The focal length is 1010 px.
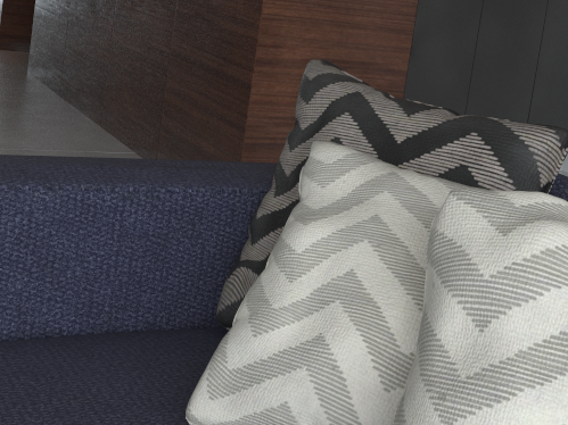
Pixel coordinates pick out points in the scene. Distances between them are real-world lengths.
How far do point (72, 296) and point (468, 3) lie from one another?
2287mm

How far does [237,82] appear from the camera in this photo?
3096 millimetres

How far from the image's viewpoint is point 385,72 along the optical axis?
10.5ft

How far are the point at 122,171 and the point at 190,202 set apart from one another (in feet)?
0.35

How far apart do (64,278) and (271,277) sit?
0.35 meters

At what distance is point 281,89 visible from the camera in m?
3.06

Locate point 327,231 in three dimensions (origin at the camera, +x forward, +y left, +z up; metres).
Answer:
(1.16, -0.05, -0.02)

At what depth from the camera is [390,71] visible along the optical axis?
3.22 meters

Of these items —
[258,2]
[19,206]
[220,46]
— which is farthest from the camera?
[220,46]

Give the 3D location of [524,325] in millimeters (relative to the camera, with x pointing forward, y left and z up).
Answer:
(888, -208, -97)

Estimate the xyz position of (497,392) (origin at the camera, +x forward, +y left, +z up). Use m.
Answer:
(0.86, -0.18, -0.15)

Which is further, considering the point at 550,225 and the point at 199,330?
the point at 199,330

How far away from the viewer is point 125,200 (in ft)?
4.53

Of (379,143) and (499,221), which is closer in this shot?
(499,221)

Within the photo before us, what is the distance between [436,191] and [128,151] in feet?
9.36

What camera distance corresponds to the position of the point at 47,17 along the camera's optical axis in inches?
203

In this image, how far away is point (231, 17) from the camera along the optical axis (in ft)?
10.3

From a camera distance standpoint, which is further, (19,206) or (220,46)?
(220,46)

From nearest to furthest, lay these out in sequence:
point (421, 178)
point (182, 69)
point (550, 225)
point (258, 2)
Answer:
point (550, 225) < point (421, 178) < point (258, 2) < point (182, 69)

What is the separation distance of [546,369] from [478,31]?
2661 mm

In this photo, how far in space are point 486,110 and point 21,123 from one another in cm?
191

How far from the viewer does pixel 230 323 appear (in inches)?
55.8

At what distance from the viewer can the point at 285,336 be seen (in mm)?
1096
